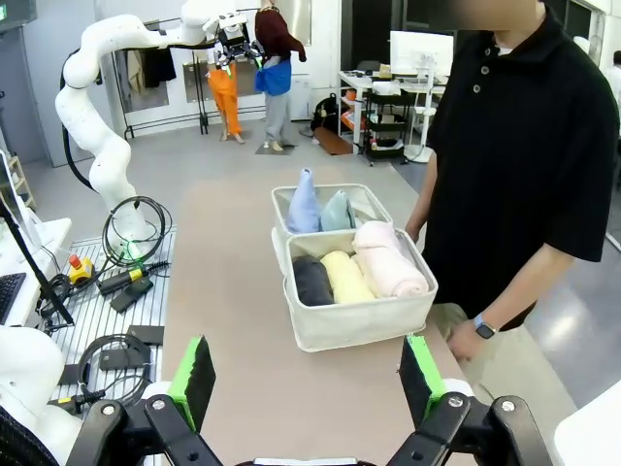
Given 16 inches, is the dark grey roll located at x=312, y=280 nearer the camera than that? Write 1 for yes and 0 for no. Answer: 0
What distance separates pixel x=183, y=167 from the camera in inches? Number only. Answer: 134.9
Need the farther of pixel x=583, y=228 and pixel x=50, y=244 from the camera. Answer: pixel x=50, y=244
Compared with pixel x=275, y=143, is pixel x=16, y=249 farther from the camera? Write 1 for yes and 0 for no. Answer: 0
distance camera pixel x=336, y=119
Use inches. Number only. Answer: 151.9
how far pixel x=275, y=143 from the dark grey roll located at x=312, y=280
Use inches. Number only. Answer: 123.4
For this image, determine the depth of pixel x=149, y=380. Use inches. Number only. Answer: 30.6
